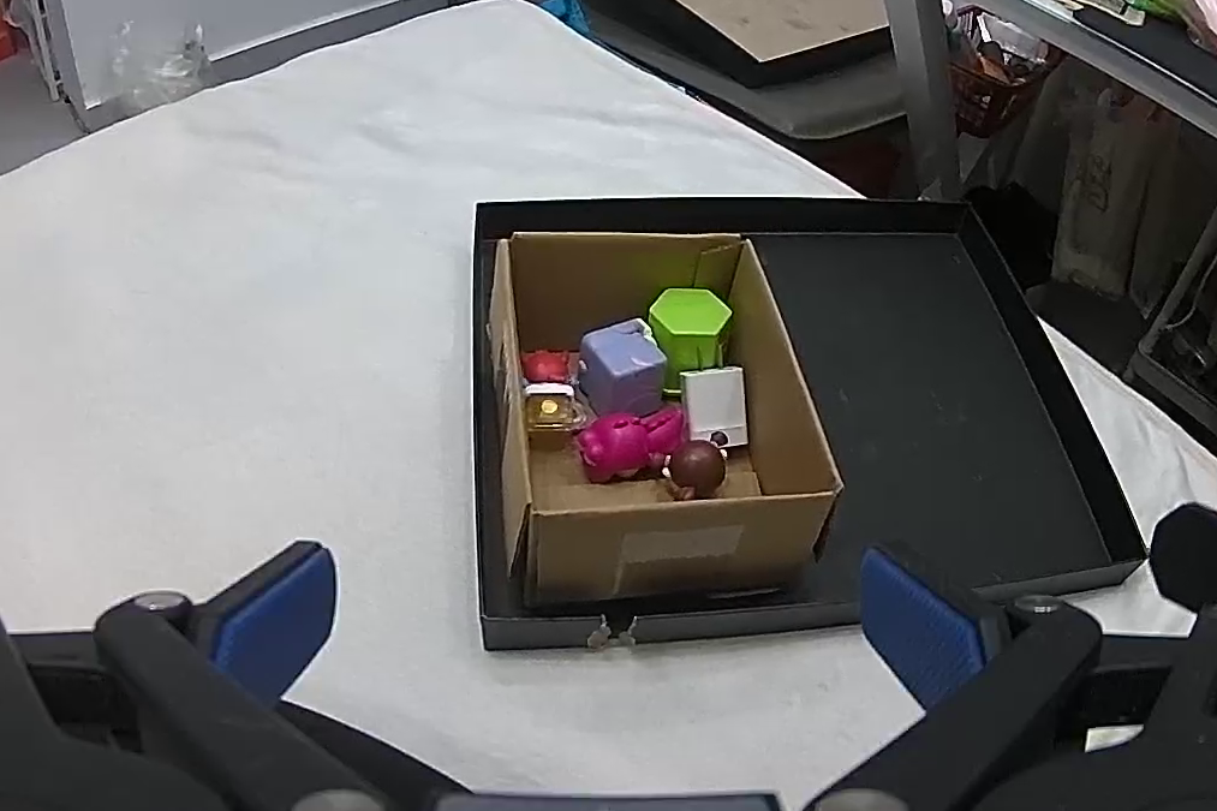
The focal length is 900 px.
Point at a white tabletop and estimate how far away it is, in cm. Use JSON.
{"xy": [131, 321], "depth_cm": 61.3}
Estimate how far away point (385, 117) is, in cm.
83.4
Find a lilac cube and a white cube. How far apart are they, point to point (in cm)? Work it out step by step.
Lilac cube: pixel (624, 369), depth ≈ 53.0 cm
White cube: pixel (716, 401), depth ≈ 53.9 cm
Difference in the image plane ≈ 6.0 cm
Depth difference = 53.9 − 53.0 = 0.9 cm
Total distance = √(difference in the image plane² + depth difference²) = √(6.0² + 0.9²) = 6.1 cm
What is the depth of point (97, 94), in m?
1.59
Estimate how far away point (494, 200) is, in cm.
74.9
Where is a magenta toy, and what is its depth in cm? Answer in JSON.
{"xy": [630, 441], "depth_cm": 51.4}
